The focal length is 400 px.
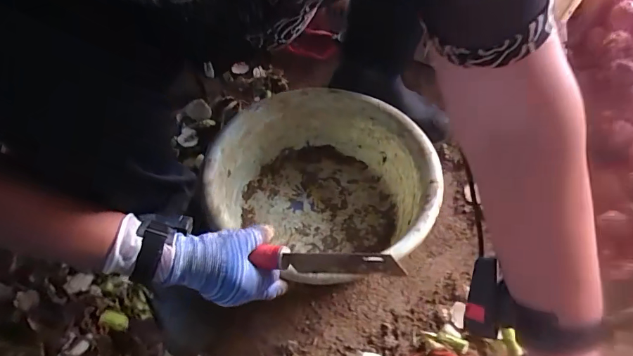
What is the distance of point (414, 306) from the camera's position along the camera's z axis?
1.980 feet

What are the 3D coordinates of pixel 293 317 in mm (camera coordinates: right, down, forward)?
(-33, 201, 579)

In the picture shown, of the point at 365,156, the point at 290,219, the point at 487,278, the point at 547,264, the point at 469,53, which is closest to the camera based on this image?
the point at 469,53

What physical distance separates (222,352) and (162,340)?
7.9cm

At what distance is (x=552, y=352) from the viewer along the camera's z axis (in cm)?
29.3

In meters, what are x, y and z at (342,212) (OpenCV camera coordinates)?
(0.043, 0.059, 0.678)

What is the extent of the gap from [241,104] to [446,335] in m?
0.514

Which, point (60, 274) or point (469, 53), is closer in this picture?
point (469, 53)

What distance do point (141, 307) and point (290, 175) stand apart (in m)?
0.318

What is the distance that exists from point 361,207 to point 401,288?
14.7 centimetres

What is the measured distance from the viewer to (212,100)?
0.742 metres

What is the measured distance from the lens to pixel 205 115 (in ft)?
2.400

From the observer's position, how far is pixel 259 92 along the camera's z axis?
2.541 feet

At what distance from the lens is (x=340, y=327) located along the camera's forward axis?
0.578m

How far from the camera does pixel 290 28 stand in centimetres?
37.7

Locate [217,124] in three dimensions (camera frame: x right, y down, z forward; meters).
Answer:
(-0.180, -0.098, 0.734)

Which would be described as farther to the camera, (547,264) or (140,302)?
(140,302)

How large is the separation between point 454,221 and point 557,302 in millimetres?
405

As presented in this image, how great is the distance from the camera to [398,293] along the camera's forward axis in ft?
2.013

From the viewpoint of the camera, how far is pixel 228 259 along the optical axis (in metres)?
0.423

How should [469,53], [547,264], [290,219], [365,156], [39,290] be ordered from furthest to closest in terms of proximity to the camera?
1. [365,156]
2. [290,219]
3. [39,290]
4. [547,264]
5. [469,53]

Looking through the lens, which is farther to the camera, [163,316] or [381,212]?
[381,212]

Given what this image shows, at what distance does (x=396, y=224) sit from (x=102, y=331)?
439 mm
